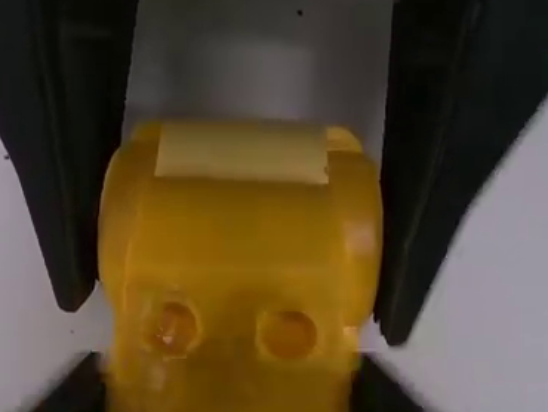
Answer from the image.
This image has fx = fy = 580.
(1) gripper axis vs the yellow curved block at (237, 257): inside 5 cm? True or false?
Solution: true
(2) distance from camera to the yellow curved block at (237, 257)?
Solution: 8.6 cm
